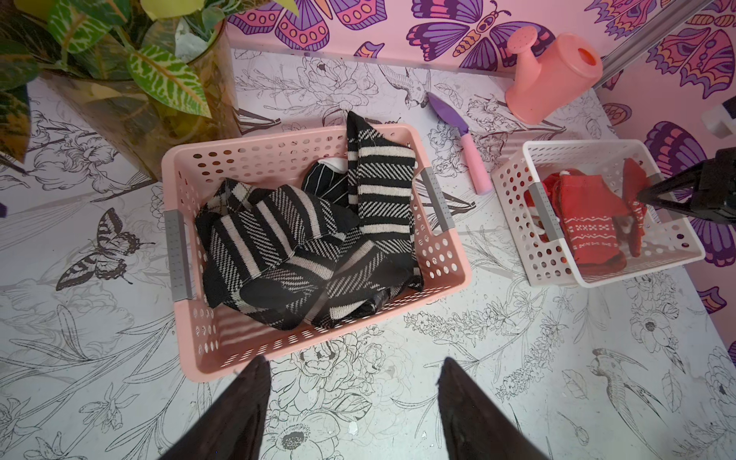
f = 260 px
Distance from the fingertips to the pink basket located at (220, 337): 0.248 m.
